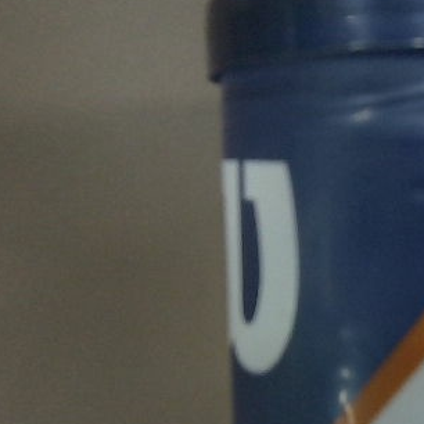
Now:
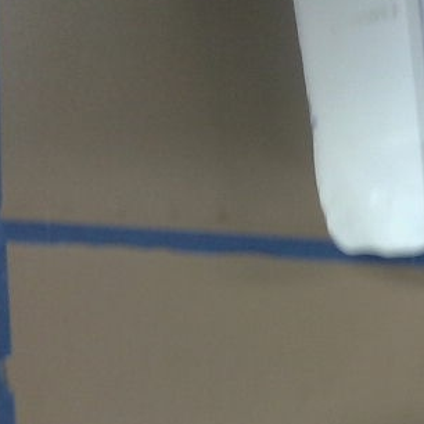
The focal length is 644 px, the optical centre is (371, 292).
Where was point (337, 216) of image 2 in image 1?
out of view
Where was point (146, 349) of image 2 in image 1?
out of view
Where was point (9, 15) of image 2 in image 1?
out of view
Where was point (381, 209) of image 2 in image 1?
out of view
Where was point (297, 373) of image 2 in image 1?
out of view
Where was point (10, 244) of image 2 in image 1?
out of view
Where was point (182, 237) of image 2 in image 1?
out of view
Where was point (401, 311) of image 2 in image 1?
out of view
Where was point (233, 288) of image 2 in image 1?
out of view
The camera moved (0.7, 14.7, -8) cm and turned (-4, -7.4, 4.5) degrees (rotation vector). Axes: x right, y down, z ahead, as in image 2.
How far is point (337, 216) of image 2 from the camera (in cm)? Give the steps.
Same point in image 1: out of view, so can't triangulate
Depth ≈ 23.0 cm
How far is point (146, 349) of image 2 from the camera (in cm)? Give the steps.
Same point in image 1: out of view, so can't triangulate
Depth ≈ 27.8 cm
